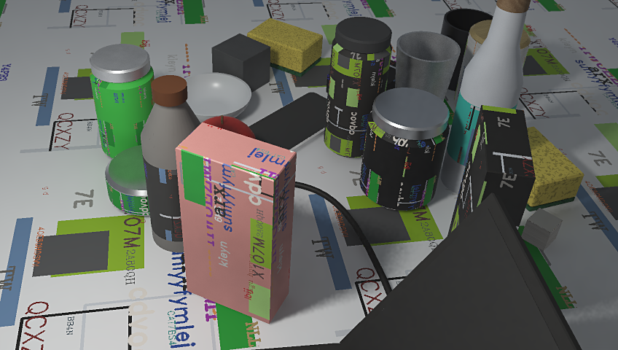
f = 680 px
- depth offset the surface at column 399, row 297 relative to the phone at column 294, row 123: -29.8 centimeters.
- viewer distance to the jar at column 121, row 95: 70.8 centimeters.
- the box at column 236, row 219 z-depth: 54.1 centimeters.
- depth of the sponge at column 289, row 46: 91.6 centimeters.
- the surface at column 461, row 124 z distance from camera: 71.3 centimeters.
